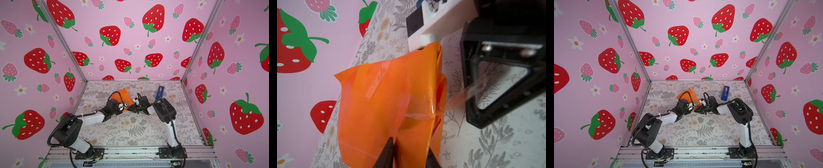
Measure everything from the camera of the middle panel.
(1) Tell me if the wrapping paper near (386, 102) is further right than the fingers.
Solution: No
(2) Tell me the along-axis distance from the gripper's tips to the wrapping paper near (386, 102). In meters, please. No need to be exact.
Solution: About 0.03 meters along the axis.
